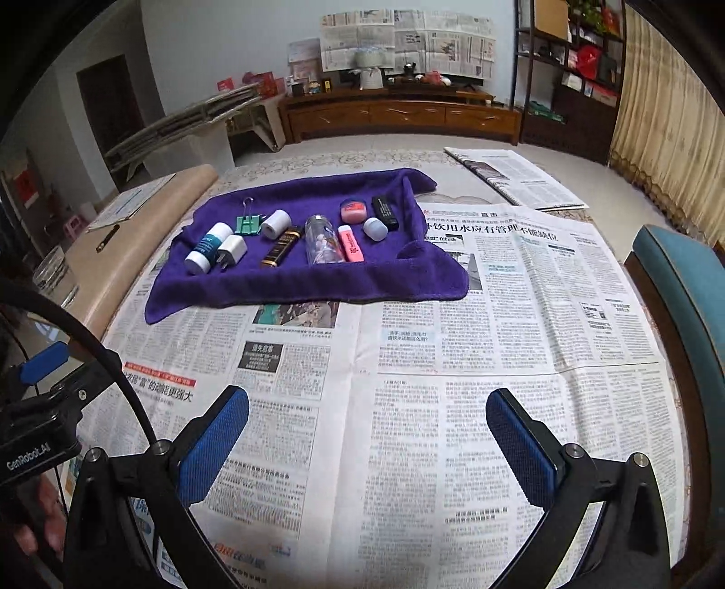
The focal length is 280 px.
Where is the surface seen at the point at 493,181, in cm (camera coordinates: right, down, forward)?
(21.9, -22.2, 41.4)

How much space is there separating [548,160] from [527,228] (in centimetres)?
192.4

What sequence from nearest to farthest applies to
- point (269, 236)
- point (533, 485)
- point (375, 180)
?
point (533, 485)
point (269, 236)
point (375, 180)

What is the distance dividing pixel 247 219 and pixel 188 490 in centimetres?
37.5

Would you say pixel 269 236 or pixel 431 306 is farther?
pixel 269 236

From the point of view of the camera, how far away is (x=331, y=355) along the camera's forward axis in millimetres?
243

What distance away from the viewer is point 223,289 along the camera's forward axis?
0.899 ft

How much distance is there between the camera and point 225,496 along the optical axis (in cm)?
16.6

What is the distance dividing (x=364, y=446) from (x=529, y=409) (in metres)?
0.139

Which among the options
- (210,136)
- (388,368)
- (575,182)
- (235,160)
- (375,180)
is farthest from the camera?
(235,160)

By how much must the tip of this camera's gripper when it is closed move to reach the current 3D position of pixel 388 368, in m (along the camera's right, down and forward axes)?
(0.016, 0.013, 0.103)

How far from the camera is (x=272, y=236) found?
13.54 inches

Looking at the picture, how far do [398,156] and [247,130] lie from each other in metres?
1.840

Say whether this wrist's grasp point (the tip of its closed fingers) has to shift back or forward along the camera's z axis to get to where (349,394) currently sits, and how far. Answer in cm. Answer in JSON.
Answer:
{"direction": "forward", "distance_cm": 9.1}

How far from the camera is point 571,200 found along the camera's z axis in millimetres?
392

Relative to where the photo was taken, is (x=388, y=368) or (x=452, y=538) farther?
(x=388, y=368)

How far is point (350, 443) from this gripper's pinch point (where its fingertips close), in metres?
0.093

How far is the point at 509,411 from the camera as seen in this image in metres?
0.085

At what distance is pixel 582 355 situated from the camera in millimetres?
211

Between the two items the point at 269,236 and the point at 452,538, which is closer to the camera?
the point at 452,538

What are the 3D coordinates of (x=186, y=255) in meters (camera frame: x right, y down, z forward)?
(-0.258, -0.077, 0.332)

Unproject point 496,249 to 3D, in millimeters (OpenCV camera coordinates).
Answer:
(160, -74, 316)

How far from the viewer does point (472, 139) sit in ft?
5.610

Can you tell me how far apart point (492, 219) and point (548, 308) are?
0.161 m

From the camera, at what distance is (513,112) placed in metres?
1.490

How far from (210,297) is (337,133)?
203.7 cm

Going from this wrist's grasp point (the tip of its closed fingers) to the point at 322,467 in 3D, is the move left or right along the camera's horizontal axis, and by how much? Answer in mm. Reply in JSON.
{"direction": "left", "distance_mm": 35}
